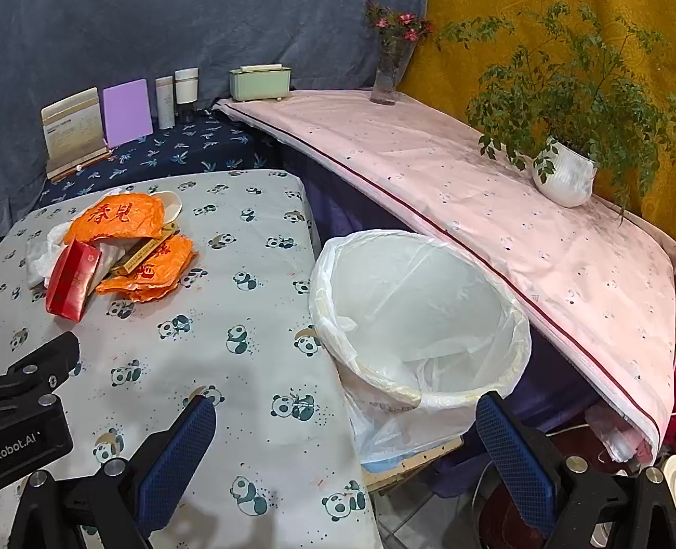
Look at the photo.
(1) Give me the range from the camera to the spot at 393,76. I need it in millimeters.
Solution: 1047 mm
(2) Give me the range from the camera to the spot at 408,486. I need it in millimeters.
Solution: 811 mm
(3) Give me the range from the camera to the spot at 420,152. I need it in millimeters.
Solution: 674 mm
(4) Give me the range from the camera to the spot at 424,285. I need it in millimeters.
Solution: 471 mm
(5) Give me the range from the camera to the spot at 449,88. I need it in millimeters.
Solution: 1023 mm
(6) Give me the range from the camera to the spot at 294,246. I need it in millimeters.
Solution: 419 mm
